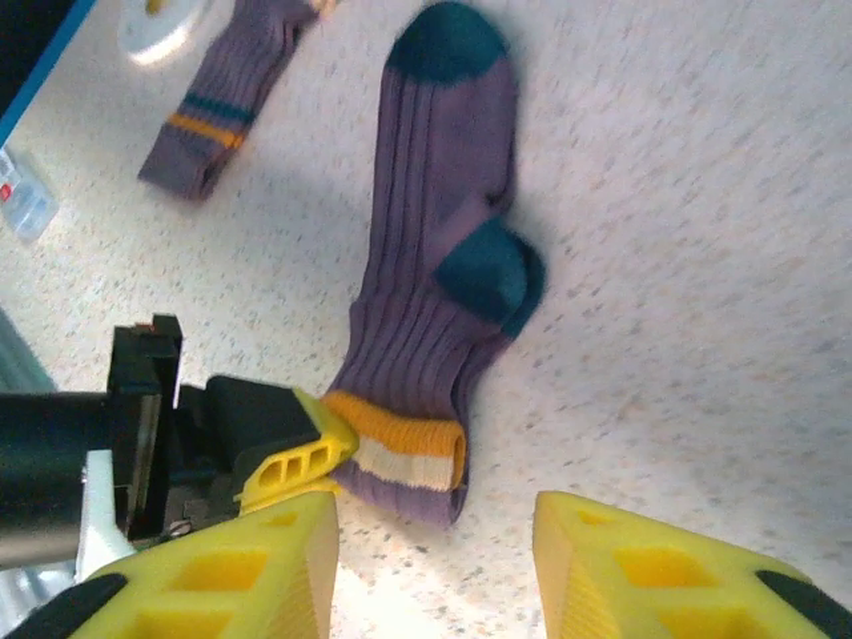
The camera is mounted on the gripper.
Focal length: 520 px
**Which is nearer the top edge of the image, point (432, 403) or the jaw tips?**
point (432, 403)

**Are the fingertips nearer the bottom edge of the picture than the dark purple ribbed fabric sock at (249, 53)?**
yes

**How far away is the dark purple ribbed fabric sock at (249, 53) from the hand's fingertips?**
15.3 inches

